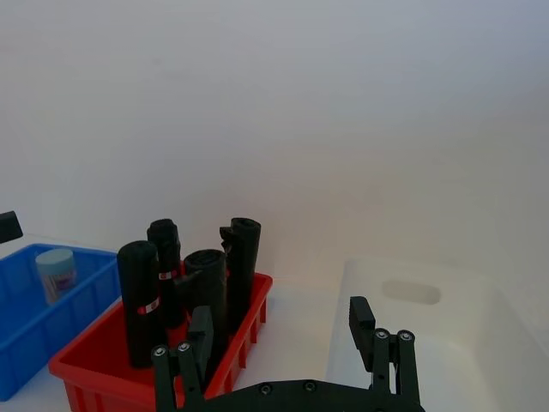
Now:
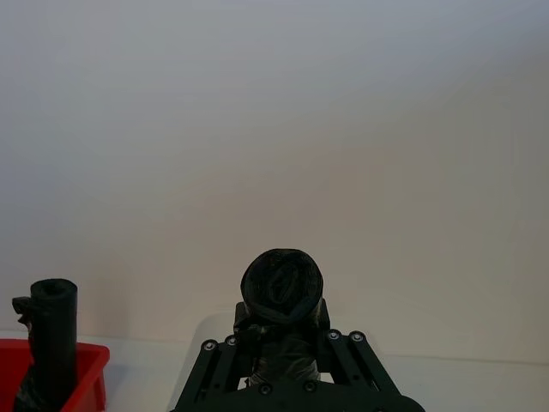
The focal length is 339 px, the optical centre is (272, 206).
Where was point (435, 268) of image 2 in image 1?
out of view
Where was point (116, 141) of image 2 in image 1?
[281, 120]
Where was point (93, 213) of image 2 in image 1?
[256, 177]
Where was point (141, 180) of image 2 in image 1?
[297, 151]
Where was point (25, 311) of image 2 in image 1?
[228, 236]
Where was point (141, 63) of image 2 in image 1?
[307, 58]
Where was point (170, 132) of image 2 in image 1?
[324, 112]
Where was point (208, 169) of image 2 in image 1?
[352, 142]
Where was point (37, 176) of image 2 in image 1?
[219, 148]
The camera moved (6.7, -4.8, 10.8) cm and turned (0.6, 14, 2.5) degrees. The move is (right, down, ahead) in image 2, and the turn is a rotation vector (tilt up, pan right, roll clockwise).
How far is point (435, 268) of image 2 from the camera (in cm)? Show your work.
In image 1: out of view, so can't triangulate
Estimated depth ~ 42.8 cm
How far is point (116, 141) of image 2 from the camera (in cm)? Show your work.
In image 1: (281, 120)
Lens distortion: small
With the camera's turn undone = (281, 120) rotated by (-0.6, -14, -2.5) degrees = (193, 123)
Parallax in x = 193 - 116 = 77 px
Pixels from centre = 193 - 272 = -79 px
Depth = (focal length * move right - pixels from centre * move ahead) / parallax = (339 * 6.7 - (-79) * 10.8) / 77 = (2271.3 - (-853.2)) / 77 = 3124.5 / 77 = 40.6 cm
